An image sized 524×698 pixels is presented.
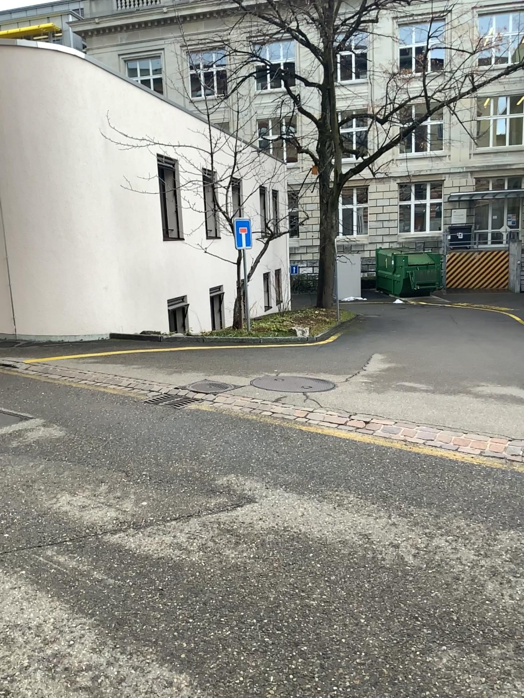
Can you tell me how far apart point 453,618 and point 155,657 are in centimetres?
122

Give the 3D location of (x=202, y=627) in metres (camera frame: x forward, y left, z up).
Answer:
(2.36, 0.24, -1.16)

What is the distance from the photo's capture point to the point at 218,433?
15.6ft

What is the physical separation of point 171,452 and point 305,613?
6.75ft

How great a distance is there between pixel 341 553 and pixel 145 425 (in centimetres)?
245

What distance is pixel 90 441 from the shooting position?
4.47m

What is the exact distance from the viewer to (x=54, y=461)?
13.4 ft

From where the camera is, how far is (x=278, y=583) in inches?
105

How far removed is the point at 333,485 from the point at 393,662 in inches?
62.3

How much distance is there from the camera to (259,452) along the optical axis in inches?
170

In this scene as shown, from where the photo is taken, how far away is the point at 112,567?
279 cm

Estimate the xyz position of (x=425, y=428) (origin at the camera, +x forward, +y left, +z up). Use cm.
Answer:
(483, -137, -72)

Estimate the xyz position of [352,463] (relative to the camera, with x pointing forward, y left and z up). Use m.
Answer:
(4.11, -0.64, -0.86)

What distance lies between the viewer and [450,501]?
3494 mm

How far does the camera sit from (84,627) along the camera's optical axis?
93.0 inches

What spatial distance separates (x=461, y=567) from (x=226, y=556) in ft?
3.74

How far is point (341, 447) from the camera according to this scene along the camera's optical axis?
443 cm
